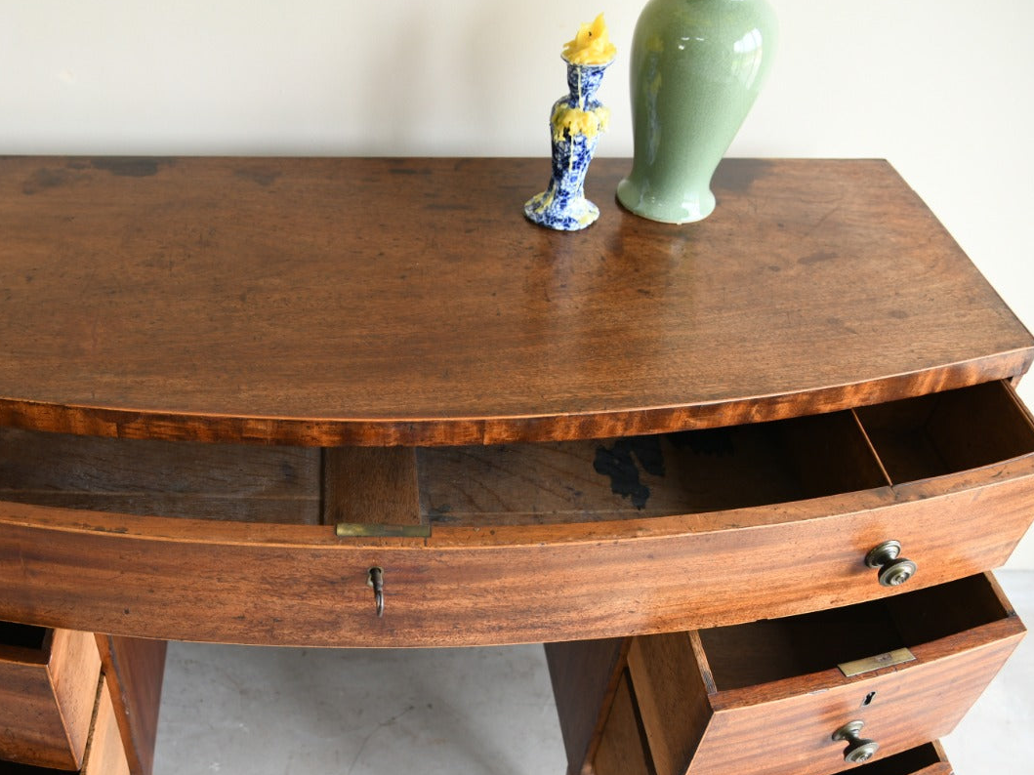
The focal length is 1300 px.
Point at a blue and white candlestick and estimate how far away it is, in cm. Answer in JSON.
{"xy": [572, 150], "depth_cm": 124.1}
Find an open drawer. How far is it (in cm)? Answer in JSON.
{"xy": [367, 523], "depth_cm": 107.5}
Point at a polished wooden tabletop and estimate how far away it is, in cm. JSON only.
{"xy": [346, 297], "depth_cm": 121.5}
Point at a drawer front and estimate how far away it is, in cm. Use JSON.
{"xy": [338, 567], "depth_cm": 104.8}
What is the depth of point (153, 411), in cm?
108.5
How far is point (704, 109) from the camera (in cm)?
121.5
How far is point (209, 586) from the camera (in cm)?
107.5
